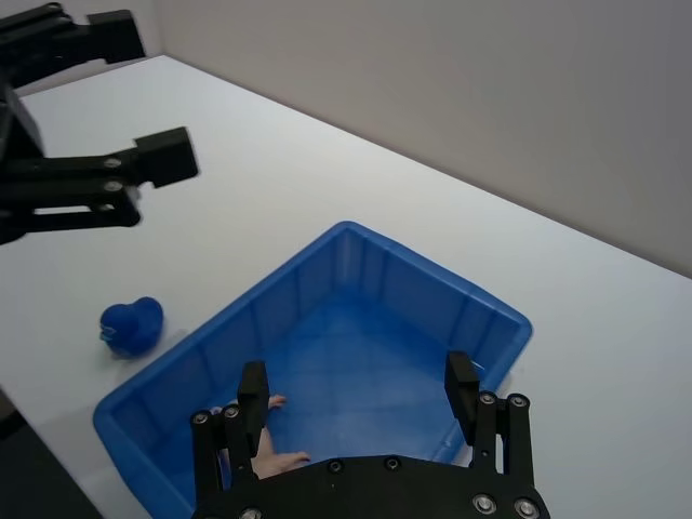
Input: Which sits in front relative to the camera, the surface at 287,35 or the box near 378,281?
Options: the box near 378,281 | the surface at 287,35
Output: the box near 378,281
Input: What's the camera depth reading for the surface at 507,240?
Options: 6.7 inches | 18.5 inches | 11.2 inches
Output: 18.5 inches
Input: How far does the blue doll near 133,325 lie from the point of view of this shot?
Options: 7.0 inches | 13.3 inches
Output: 13.3 inches
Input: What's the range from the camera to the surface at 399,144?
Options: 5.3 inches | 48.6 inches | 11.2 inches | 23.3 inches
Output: 23.3 inches
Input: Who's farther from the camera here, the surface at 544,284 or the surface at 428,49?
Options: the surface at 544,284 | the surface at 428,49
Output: the surface at 428,49
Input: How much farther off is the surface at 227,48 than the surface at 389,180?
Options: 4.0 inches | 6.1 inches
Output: 6.1 inches
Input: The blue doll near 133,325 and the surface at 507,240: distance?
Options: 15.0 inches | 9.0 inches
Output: 15.0 inches
